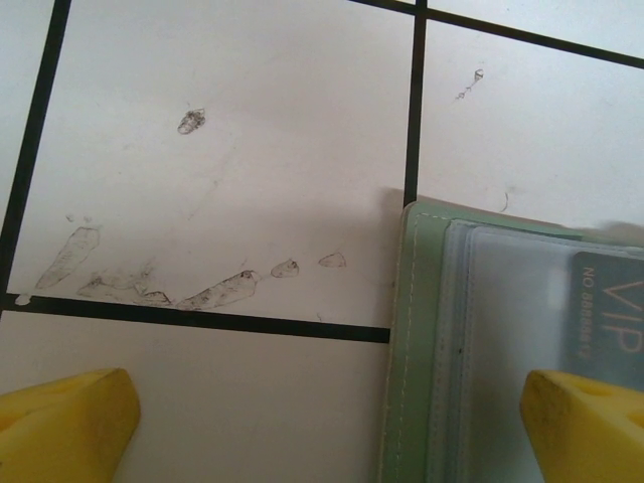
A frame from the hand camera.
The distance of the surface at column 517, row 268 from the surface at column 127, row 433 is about 0.109 m.
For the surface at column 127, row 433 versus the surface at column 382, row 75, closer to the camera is the surface at column 127, row 433.
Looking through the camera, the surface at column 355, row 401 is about 0.103 m away.
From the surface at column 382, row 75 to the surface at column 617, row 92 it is 0.084 m.
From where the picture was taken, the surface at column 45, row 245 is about 0.095 m away.
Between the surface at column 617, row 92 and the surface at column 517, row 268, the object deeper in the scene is the surface at column 617, row 92.
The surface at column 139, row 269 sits 0.098 m from the camera.
